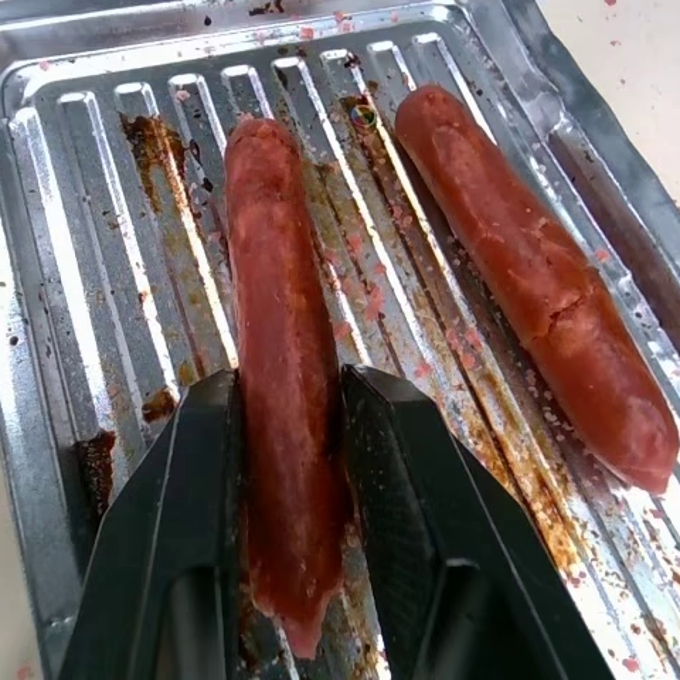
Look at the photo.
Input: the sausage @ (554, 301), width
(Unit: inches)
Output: 0.8 in.
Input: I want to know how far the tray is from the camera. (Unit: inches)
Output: 5.2 in.
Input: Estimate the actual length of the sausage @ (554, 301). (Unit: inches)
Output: 4.0 in.
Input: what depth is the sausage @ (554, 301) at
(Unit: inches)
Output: 4.5 in.
